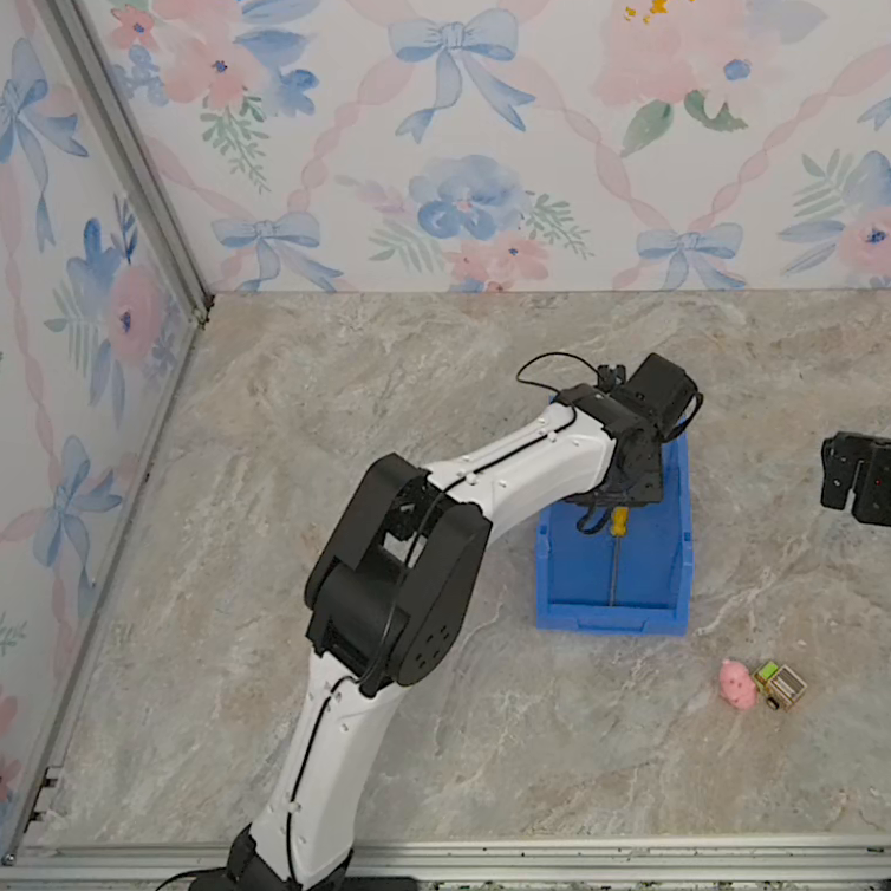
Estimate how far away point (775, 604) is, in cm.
94.9
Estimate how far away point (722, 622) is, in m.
0.935
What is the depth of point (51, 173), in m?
0.926
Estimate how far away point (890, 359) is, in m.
1.162
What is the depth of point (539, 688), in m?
0.888
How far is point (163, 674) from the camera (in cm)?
90.1
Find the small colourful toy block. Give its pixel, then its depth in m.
(779, 688), 0.852 m
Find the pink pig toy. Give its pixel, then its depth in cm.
(735, 683), 86.1 cm
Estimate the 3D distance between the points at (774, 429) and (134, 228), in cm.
83.9
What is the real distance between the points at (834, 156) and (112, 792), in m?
1.040
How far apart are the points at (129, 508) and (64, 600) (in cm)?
14.8
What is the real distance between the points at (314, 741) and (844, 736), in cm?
52.2
